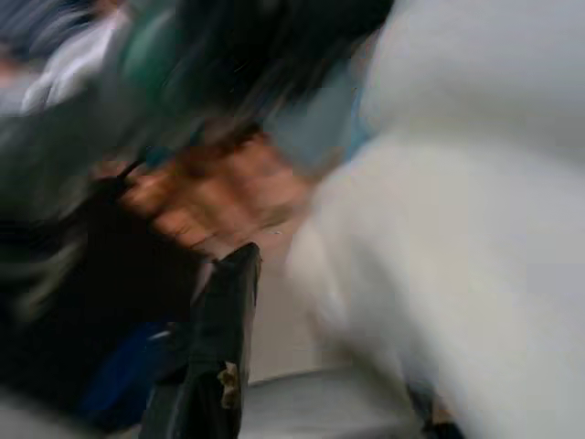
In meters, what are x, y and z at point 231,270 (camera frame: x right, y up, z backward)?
(-0.015, -0.013, -0.091)

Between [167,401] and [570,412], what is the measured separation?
76mm

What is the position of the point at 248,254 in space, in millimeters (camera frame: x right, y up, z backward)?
(-11, -10, -99)

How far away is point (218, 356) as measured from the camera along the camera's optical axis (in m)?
0.07

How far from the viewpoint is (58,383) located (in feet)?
2.58

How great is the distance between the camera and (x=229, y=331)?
0.07 metres

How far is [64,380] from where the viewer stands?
798mm

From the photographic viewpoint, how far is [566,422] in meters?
0.07

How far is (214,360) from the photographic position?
0.07 metres

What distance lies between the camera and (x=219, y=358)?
0.227ft

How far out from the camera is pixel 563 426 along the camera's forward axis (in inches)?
2.80

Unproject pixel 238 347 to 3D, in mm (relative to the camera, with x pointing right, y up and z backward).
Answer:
(-10, -25, -72)

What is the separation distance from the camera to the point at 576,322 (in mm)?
74
